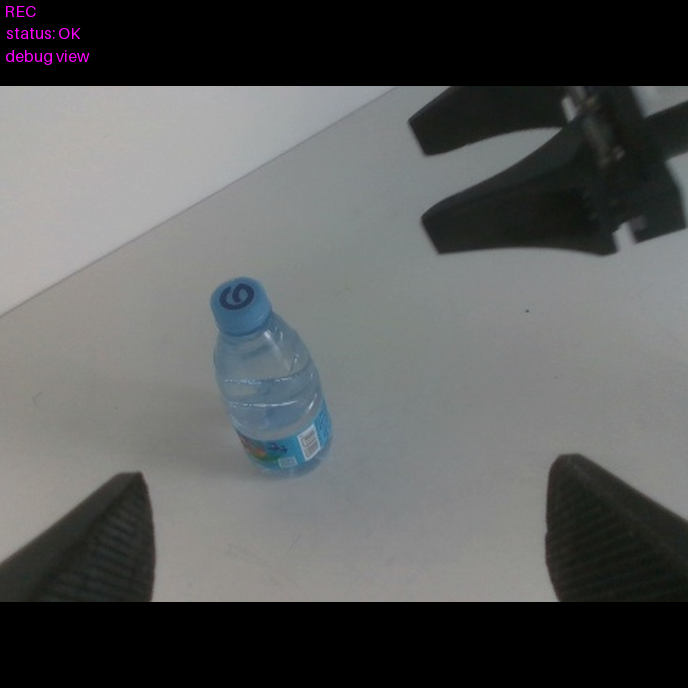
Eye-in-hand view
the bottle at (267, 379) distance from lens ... 37.5cm
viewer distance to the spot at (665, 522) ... 9.1cm
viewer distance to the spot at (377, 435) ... 47.4cm
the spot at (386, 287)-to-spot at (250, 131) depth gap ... 11.3cm
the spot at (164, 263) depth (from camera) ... 63.5cm
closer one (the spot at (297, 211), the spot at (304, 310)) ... the spot at (304, 310)
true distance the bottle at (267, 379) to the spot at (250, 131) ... 39.6cm
